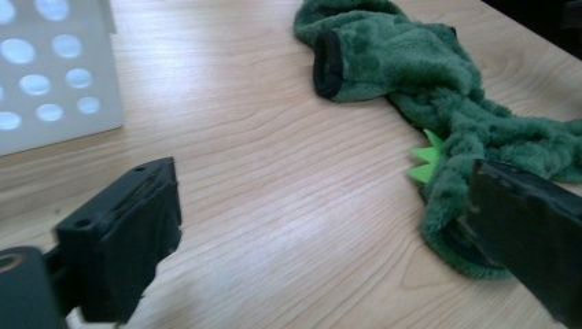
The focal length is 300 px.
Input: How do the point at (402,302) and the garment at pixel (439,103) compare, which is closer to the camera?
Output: The point at (402,302).
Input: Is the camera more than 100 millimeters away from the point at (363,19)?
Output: yes
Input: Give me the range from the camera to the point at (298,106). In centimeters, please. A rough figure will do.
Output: It's roughly 21 centimeters from the lens.
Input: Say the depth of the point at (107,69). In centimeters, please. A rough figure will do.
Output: Maybe 13 centimeters.
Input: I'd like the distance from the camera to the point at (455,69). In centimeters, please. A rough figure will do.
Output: Its depth is about 21 centimeters.
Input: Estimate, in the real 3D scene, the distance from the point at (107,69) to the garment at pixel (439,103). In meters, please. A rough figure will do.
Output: Looks like 0.20 meters.
